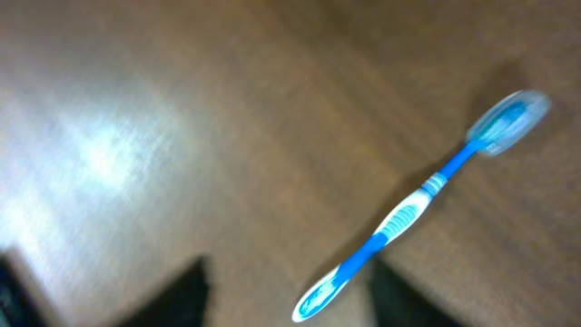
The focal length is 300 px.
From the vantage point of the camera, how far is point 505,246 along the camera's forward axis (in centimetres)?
17.0

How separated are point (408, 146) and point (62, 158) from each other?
276 millimetres

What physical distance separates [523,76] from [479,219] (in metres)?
0.09

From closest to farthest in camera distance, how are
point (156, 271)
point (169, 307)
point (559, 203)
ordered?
point (169, 307) → point (559, 203) → point (156, 271)

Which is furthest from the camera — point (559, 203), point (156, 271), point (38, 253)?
point (38, 253)

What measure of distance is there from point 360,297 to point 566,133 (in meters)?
0.15

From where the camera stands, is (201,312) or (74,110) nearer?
(201,312)

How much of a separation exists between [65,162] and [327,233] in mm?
227

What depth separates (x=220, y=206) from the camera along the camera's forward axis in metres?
0.21

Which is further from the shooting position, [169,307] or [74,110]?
[74,110]

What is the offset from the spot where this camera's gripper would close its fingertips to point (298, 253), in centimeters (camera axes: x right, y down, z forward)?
(0.6, 2.7, 10.5)

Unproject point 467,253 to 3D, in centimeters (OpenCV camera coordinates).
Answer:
(10.6, 5.4, 17.5)

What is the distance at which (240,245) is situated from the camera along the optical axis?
210 mm

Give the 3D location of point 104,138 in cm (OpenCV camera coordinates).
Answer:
(-15.2, -2.1, 23.8)

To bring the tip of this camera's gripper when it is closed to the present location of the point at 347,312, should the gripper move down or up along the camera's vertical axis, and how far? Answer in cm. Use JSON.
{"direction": "down", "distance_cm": 6.2}

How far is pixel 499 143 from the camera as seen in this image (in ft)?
0.51

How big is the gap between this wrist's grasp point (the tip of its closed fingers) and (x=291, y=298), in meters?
0.12

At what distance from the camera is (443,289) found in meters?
0.18

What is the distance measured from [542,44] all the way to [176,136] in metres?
0.24

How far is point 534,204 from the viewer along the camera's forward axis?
16.7 centimetres

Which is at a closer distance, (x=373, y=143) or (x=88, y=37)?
(x=373, y=143)

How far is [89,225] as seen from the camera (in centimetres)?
24.2

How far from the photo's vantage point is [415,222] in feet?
0.60

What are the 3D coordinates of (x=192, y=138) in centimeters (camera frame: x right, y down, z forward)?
(-7.3, -1.9, 21.9)

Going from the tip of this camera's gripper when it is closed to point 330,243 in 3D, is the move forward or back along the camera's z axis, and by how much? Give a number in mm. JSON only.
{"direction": "forward", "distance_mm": 100}

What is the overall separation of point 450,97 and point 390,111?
3.6 centimetres

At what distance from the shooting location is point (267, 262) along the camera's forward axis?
205 millimetres
